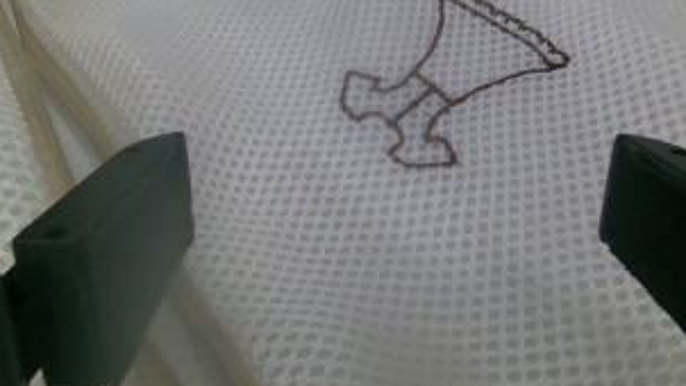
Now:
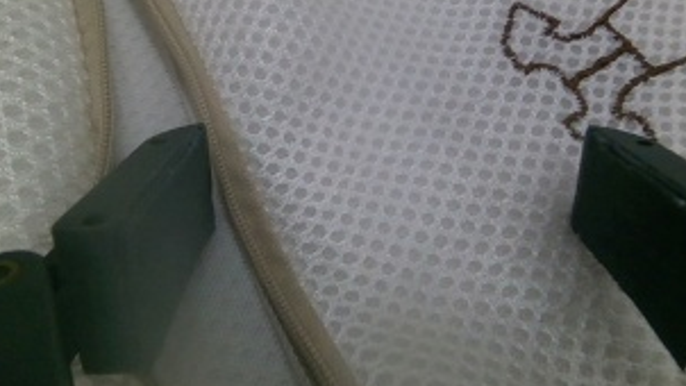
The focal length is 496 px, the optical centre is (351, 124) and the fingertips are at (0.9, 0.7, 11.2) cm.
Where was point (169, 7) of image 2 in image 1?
[92, 117]
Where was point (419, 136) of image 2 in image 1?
[281, 181]
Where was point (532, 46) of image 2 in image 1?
[362, 100]
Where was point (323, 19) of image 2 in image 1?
[204, 101]
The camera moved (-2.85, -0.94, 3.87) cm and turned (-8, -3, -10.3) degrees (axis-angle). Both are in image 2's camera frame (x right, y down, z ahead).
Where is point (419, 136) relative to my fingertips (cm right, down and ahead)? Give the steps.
Match in image 1: (281, 181)
Lens distortion: small
Without the rotation = (281, 181) rotated by (8, 3, 10.3) degrees = (305, 101)
Disparity in x = 305 - 419 = -114 px
Pixels from centre = 305 - 351 = -46 px
Depth = (focal length * move right - pixels from centre * move ahead) / disparity = (496 * (-2.85) - (-46) * 3.87) / (-114) = (-1413.6 - (-178.02)) / (-114) = -1235.58 / (-114) = 10.8 cm
Right of the camera = (x - centre x) * depth / focal length = (419 - 351) * 10.8 / 496 = 1.5 cm
Down from the camera = (y - centre y) * depth / focal length = (136 - 124) * 10.8 / 496 = 0.3 cm
From the fingertips = (right, down, depth) - fingertips = (1.5, 0.3, 10.8) - (0.9, 0.7, 11.2) = (0.6, -0.4, -0.4) cm
Would closing now pinch that exact spot? yes
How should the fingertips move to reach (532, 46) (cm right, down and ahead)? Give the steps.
Match in image 1: (362, 100)
Lens distortion: small
Without the rotation = (362, 100) rotated by (8, 3, 10.3) degrees = (399, 35)
Disparity in x = 399 - 532 = -133 px
Pixels from centre = 399 - 351 = 48 px
Depth = (focal length * move right - pixels from centre * move ahead) / disparity = (496 * (-2.85) - 48 * 3.87) / (-133) = (-1413.6 - 185.76) / (-133) = -1599.36 / (-133) = 12.0 cm
Right of the camera = (x - centre x) * depth / focal length = (532 - 351) * 12.0 / 496 = 4.4 cm
Down from the camera = (y - centre y) * depth / focal length = (46 - 124) * 12.0 / 496 = -1.9 cm
From the fingertips = (right, down, depth) - fingertips = (4.4, -1.9, 12.0) - (0.9, 0.7, 11.2) = (3.5, -2.6, 0.8) cm
Would closing now pinch that exact spot? no
